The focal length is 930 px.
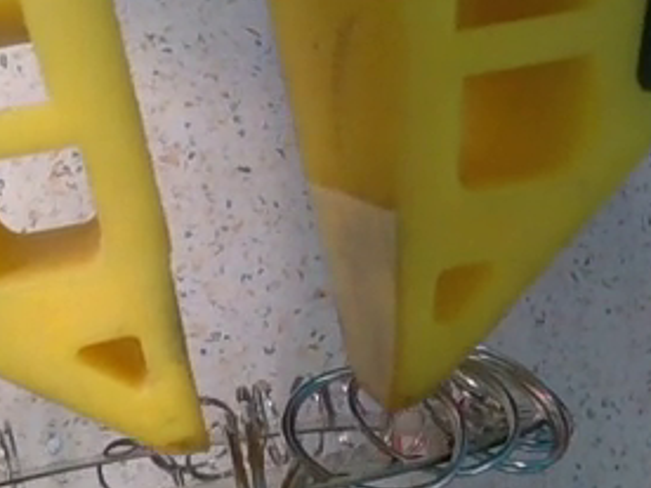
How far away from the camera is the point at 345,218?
3.46 inches

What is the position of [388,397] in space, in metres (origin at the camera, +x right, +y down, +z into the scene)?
(0.006, 0.014, 0.084)

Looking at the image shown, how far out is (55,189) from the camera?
0.908 feet

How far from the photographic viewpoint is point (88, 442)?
0.265 meters

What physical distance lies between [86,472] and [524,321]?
0.157 metres

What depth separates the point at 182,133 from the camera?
11.61 inches

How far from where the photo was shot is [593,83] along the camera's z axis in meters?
0.072

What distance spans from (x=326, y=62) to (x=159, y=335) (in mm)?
31

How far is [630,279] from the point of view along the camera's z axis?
346 millimetres

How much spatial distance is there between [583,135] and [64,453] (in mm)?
223

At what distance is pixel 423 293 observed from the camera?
7.7cm

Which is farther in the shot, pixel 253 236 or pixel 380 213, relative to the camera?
pixel 253 236

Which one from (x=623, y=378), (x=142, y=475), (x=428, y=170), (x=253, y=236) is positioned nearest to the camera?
(x=428, y=170)

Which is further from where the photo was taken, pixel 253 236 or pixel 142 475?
pixel 253 236

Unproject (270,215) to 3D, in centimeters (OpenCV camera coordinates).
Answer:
(-1.8, -0.9, 30.0)

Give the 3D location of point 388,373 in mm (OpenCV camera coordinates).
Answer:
(5, 12, 82)

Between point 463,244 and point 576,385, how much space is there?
0.269 metres

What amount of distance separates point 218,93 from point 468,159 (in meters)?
0.232

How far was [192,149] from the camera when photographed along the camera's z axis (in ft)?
0.967

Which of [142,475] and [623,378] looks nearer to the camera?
[142,475]

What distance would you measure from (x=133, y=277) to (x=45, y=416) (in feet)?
0.693

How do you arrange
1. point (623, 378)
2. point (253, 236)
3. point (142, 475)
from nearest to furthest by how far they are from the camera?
point (142, 475) < point (253, 236) < point (623, 378)

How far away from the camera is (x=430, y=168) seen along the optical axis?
7.1 centimetres
